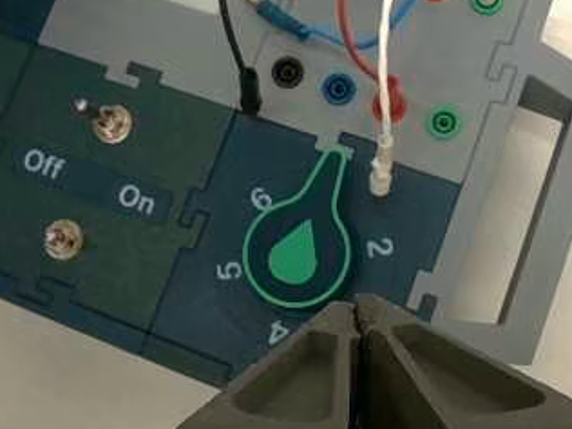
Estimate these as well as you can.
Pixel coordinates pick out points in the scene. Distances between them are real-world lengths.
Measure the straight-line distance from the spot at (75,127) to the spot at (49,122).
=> 1.2 centimetres
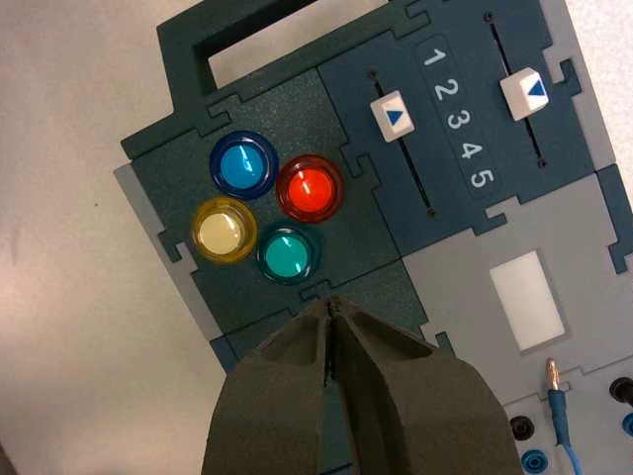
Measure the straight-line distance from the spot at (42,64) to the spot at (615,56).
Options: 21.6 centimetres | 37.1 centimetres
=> 37.1 centimetres
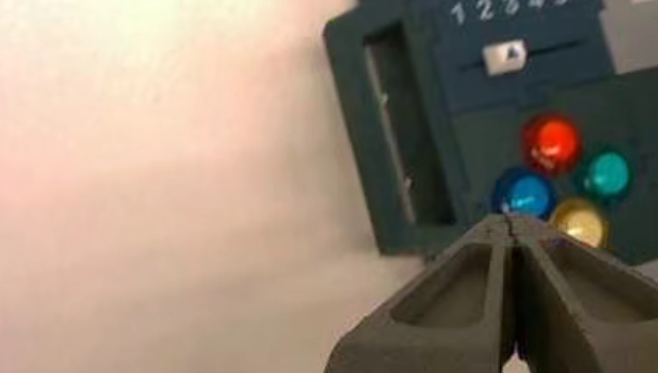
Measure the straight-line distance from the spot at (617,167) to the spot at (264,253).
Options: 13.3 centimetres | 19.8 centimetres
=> 19.8 centimetres
